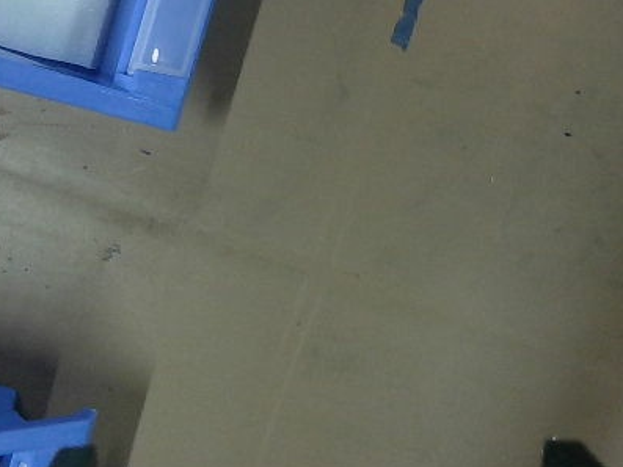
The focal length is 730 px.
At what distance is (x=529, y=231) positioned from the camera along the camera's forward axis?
0.416 metres

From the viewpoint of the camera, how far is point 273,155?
39.6 cm

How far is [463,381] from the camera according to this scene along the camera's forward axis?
0.429 m

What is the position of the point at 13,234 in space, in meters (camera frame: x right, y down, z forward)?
(-0.165, 0.001, 0.393)

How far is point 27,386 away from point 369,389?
7.70 inches

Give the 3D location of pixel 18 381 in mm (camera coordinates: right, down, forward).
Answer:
(-167, 84, 408)

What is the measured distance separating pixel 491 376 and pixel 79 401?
0.237 m

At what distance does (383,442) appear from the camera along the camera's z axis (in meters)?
0.432

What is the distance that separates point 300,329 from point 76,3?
8.38 inches

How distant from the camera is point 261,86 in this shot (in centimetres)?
38.8

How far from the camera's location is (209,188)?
0.397 meters

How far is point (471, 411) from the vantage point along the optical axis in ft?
1.421

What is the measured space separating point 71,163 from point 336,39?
0.523ft

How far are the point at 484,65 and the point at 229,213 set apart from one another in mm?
160

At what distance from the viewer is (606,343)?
43.2cm

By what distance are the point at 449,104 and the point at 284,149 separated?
9.3cm

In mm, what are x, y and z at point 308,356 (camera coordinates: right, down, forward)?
(-2, 70, 419)

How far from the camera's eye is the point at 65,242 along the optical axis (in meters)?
0.396
